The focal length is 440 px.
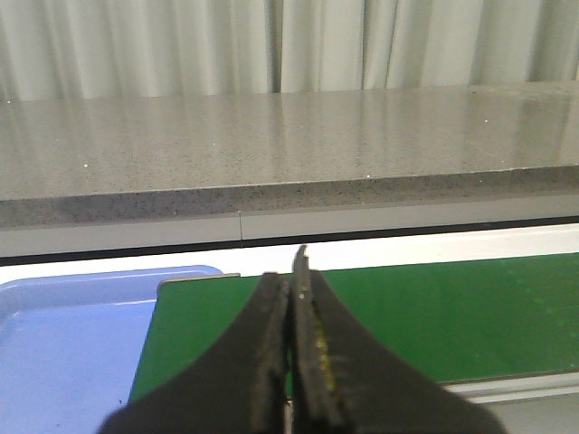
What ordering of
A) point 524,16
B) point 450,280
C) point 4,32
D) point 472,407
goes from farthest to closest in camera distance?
point 524,16
point 4,32
point 450,280
point 472,407

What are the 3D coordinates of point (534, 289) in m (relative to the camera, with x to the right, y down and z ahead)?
(0.220, 0.084, 0.403)

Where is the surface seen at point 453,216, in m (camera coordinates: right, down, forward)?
(0.232, 0.028, 0.632)

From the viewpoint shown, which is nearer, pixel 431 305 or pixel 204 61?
pixel 431 305

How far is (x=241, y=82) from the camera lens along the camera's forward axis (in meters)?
1.12

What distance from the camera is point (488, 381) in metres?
0.32

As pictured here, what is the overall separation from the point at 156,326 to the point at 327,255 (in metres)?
0.27

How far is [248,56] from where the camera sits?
3.568 ft

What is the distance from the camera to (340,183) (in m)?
0.59

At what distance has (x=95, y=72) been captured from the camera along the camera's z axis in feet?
3.51

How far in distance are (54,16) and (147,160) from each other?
1.953 feet

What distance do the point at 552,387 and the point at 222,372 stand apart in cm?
34.1

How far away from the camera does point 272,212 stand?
0.60 metres

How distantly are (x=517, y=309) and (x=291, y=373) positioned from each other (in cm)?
34.3

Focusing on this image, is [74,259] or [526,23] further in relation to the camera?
[526,23]

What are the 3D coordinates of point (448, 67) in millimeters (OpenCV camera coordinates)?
(412, -338, 1164)

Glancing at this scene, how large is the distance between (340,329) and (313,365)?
0.034ft

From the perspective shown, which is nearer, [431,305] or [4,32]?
[431,305]

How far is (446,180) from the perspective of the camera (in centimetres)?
60.1

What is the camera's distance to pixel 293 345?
0.10m

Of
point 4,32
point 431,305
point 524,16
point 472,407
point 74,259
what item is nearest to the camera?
point 472,407

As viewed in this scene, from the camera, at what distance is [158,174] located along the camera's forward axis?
0.62 metres

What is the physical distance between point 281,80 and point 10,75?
2.136ft
